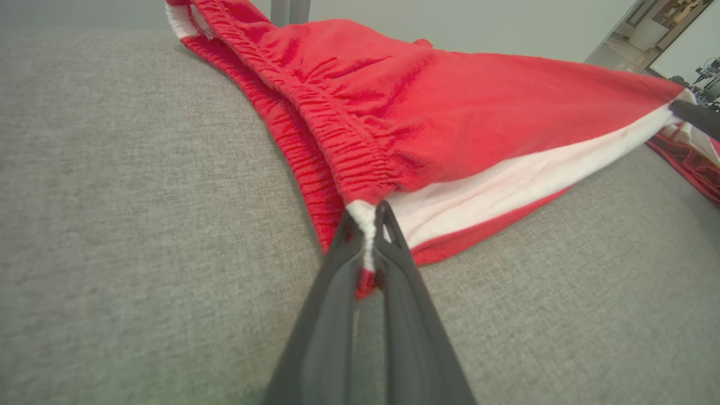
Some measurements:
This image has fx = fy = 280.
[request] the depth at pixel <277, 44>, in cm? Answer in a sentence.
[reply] The camera sees pixel <277, 44> at a depth of 15.7 cm.
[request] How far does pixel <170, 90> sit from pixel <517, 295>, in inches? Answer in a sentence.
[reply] The estimated distance from pixel <170, 90> to pixel <517, 295> is 7.0 in.
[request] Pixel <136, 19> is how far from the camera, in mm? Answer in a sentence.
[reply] The range from the camera to pixel <136, 19> is 382 mm.
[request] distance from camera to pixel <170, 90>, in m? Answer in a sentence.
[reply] The distance between the lens and pixel <170, 90> is 0.128 m.
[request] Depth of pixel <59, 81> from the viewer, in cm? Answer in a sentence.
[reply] Seen from the camera, pixel <59, 81> lies at a depth of 11.3 cm.
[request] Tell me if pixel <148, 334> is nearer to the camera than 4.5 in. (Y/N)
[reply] Y
